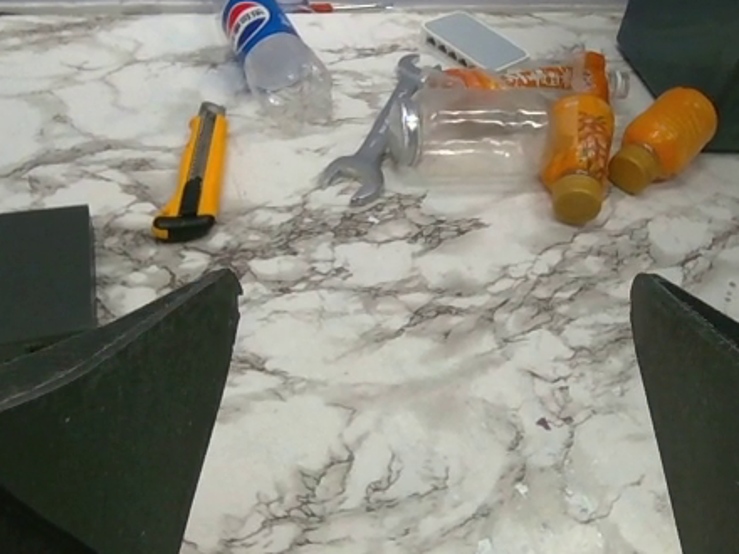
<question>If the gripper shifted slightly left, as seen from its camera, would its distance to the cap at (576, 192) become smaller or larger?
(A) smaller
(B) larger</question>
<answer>B</answer>
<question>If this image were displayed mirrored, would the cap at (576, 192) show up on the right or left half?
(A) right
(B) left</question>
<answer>B</answer>
